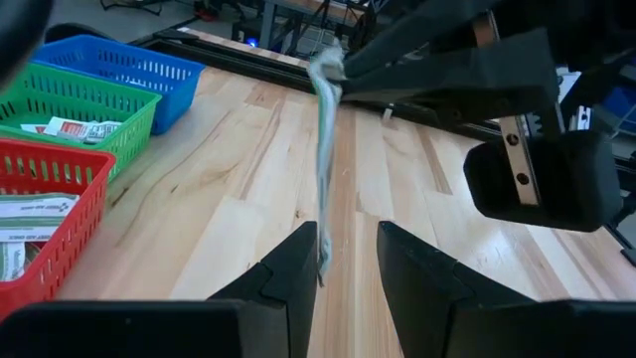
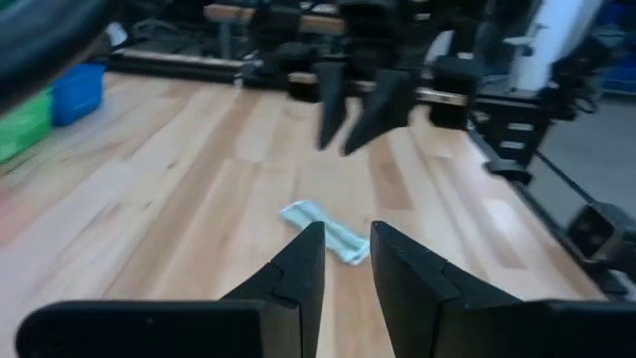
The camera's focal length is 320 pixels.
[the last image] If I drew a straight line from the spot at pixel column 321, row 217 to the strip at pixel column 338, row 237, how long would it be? Looks like 0.033 meters.
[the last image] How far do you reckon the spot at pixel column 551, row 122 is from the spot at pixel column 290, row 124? ~0.543 meters
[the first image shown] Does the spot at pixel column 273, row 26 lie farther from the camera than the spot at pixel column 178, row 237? yep
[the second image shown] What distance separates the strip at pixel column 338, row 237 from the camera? Close to 0.290 meters.
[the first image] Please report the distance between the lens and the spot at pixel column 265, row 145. Maybe 0.397 meters.
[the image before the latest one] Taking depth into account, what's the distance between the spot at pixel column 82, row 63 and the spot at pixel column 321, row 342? Looks like 0.423 meters.
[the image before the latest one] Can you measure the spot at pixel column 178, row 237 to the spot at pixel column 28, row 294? Somewhere around 0.102 meters.
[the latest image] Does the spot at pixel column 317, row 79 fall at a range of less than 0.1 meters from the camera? nope
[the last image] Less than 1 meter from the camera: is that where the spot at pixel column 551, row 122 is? yep
